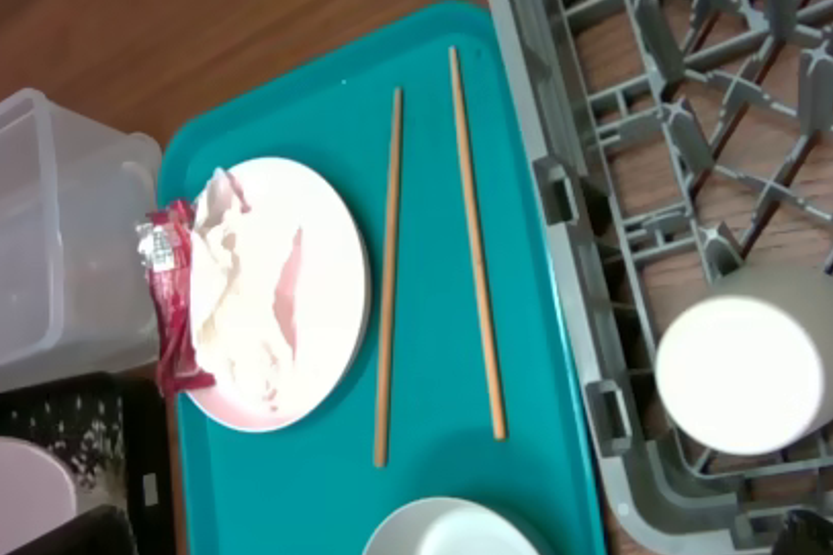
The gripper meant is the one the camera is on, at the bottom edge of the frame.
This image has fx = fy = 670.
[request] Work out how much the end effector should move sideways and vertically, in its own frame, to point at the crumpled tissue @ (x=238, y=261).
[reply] left by 147 mm and down by 92 mm
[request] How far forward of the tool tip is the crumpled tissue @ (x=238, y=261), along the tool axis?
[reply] 350 mm
